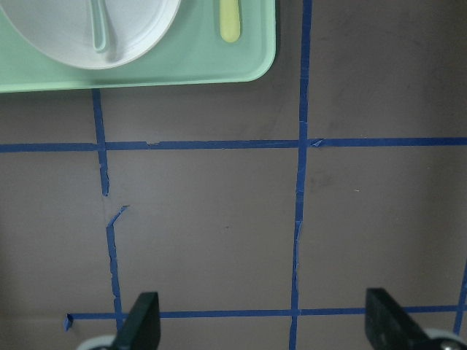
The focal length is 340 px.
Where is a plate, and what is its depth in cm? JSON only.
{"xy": [139, 28], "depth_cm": 36.9}
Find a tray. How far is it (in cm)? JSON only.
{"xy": [182, 74], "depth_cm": 38.7}
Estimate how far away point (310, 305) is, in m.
0.470
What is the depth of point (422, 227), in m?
0.442
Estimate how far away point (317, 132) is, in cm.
40.8
